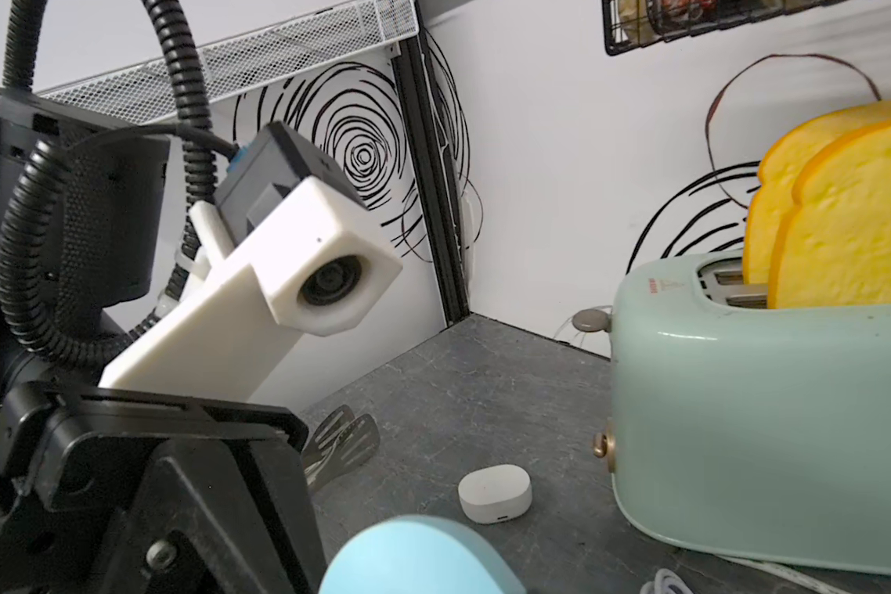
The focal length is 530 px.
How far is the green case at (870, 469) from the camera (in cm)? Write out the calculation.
Actual size ≈ 14.7 cm
Opposite edges: (870, 306), (870, 571)
Size in the image = 571 − 306 = 265 px
Distance = focal length × actual size ÷ size in the image = 530 × 14.7 ÷ 265 = 29.4 cm
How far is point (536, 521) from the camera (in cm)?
41.1
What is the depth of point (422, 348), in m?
0.735
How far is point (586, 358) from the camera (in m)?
0.621
